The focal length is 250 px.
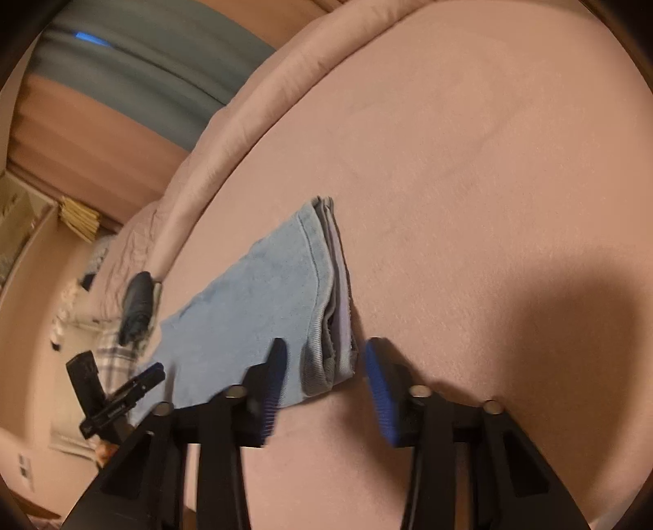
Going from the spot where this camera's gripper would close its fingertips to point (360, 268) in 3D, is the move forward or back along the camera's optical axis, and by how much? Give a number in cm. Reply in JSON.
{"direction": "forward", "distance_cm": 3.8}

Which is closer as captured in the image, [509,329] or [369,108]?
[509,329]

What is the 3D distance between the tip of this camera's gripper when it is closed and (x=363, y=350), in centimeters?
2.4

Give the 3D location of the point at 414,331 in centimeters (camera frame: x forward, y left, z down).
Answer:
(12.4, -4.6, 2.9)

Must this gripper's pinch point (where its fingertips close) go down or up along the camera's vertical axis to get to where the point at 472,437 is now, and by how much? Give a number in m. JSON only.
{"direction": "down", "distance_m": 0.021}

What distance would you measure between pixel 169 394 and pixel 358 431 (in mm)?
362

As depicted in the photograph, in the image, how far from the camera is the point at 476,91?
0.463 feet

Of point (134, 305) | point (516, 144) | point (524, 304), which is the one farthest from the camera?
point (134, 305)

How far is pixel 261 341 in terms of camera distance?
0.20 metres

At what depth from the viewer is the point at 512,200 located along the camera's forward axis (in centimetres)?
10.5

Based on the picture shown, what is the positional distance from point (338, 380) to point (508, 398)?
0.09 metres

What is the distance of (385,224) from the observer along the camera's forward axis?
16.8 cm

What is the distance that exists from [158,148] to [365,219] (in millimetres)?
1474

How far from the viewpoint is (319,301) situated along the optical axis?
162 millimetres

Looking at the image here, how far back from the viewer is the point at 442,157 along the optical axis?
150mm

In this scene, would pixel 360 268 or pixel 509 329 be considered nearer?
pixel 509 329

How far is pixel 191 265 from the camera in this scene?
509 mm

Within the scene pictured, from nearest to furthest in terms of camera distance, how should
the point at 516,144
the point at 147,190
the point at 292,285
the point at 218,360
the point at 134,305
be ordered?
the point at 516,144
the point at 292,285
the point at 218,360
the point at 134,305
the point at 147,190

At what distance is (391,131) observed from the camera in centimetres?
20.0

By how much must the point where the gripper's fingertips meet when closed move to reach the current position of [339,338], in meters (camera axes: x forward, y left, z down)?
(0.015, -0.007, 0.001)

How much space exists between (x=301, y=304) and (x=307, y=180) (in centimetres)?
15.9

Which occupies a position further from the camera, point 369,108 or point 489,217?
point 369,108

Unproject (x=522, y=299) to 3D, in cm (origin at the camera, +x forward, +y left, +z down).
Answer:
(8.9, -9.0, 1.1)

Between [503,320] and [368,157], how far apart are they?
0.18 m

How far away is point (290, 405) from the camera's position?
15.2 cm

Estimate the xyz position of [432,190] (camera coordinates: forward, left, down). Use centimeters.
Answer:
(14.8, -6.9, -5.6)

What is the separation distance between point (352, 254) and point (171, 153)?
1456 mm
